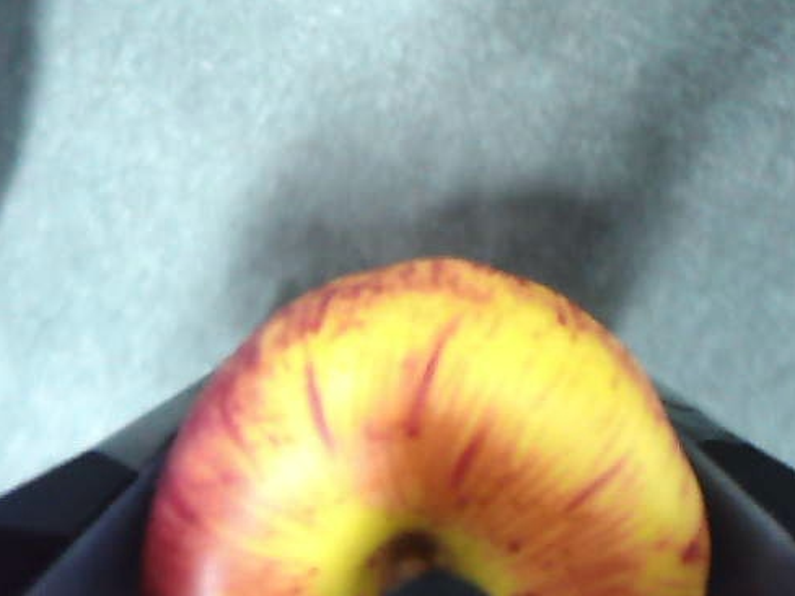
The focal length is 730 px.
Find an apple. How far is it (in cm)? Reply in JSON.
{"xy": [429, 440], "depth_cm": 7.5}
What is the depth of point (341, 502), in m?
0.075
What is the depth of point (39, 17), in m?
0.131
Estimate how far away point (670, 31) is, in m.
0.133
